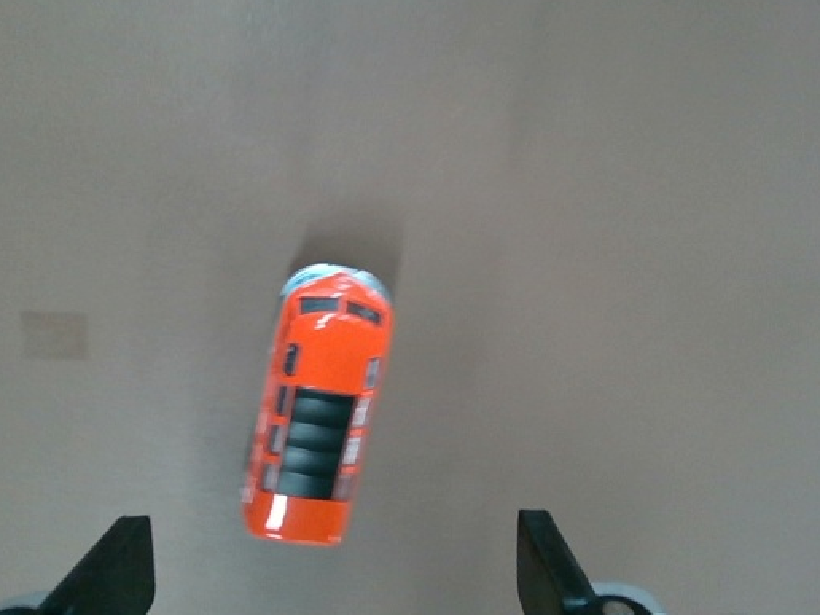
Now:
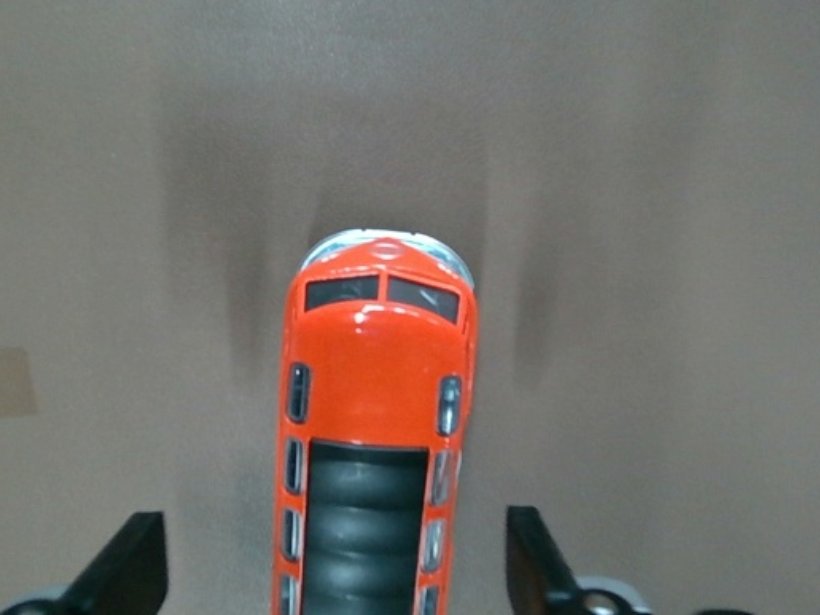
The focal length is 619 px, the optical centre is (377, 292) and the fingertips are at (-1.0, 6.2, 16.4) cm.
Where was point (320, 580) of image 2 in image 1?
[289, 466]
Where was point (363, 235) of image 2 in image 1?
[329, 269]
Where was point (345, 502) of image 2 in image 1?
[308, 421]
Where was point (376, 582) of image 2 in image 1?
[319, 468]
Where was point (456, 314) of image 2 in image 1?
[381, 322]
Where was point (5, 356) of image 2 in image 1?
[71, 318]
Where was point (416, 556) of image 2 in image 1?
[341, 455]
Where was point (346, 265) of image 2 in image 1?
[321, 289]
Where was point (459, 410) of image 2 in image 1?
[377, 376]
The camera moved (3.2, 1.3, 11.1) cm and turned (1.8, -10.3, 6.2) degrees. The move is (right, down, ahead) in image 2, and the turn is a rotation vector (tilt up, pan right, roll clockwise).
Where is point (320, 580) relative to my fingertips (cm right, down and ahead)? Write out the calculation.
Same point in image 1: (289, 466)
Lens distortion: small
With the camera's turn undone = (289, 466) rotated by (-1.8, 10.3, -6.2) degrees = (421, 488)
Disparity in x = 421 - 320 = 101 px
Pixels from centre = 421 - 377 = 44 px
Depth = (focal length * move right - pixels from centre * move ahead) / disparity = (619 * 3.2 - 44 * 11.1) / 101 = (1980.8 - 488.4) / 101 = 1492.4 / 101 = 14.8 cm
Right of the camera = (x - centre x) * depth / focal length = (320 - 377) * 14.8 / 619 = -1.4 cm
Down from the camera = (y - centre y) * depth / focal length = (580 - 292) * 14.8 / 619 = 6.9 cm
From the fingertips = (right, down, depth) - fingertips = (-1.4, 6.9, 14.8) - (-1.0, 6.2, 16.4) = (-0.4, 0.7, -1.6) cm
Between the fingers? yes
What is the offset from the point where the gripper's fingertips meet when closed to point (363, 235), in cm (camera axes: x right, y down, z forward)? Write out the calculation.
Same point in image 1: (329, 269)
Lens distortion: small
With the camera's turn undone = (329, 269) rotated by (-1.8, 10.3, -6.2) degrees = (439, 288)
Disparity in x = 439 - 363 = 76 px
Pixels from centre = 439 - 377 = 62 px
Depth = (focal length * move right - pixels from centre * move ahead) / disparity = (619 * 3.2 - 62 * 11.1) / 76 = (1980.8 - 688.2) / 76 = 1292.6 / 76 = 17.0 cm
Right of the camera = (x - centre x) * depth / focal length = (363 - 377) * 17.0 / 619 = -0.4 cm
Down from the camera = (y - centre y) * depth / focal length = (235 - 292) * 17.0 / 619 = -1.6 cm
From the fingertips = (right, down, depth) - fingertips = (-0.4, -1.6, 17.0) - (-1.0, 6.2, 16.4) = (0.6, -7.8, 0.6) cm
Between the fingers? no
